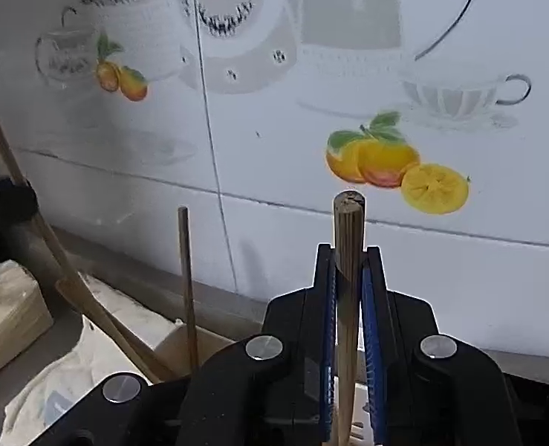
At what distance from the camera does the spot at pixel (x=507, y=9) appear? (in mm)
about 208 millimetres
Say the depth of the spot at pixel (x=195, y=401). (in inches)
about 2.8 inches
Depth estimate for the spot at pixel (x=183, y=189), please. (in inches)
about 15.8 inches
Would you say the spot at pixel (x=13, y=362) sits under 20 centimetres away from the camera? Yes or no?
no
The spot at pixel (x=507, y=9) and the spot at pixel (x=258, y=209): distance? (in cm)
about 23.9 centimetres
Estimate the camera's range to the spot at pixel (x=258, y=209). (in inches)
about 14.6 inches
